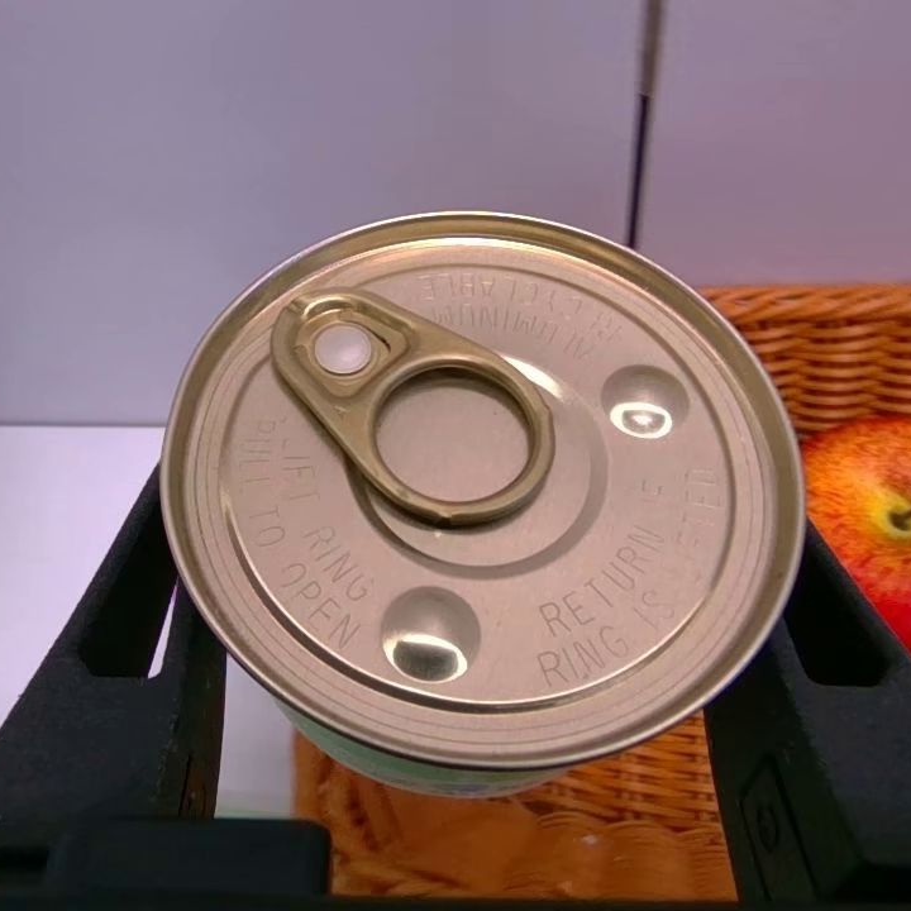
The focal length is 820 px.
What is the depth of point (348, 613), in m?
0.08
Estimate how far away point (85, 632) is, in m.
0.09
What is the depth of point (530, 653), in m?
0.08
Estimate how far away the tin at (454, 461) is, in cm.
9.4
